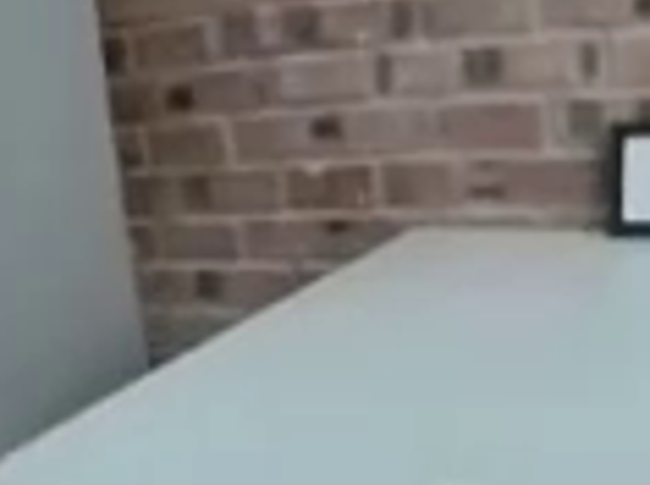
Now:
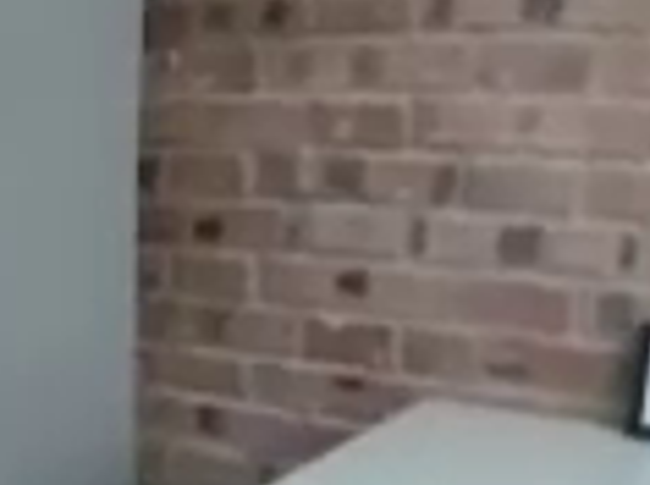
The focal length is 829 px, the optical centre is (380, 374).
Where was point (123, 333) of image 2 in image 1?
[112, 212]
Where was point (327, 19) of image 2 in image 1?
out of view
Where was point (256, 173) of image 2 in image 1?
[218, 37]
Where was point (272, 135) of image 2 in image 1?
out of view
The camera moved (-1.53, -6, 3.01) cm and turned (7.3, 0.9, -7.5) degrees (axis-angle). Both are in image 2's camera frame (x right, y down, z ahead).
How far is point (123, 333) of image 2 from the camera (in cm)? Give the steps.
Match in image 1: (112, 212)
Lens distortion: too large to triangulate
Depth ≈ 92.3 cm
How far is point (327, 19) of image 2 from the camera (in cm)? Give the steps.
Match in image 1: out of view, so can't triangulate
Depth ≈ 84.8 cm
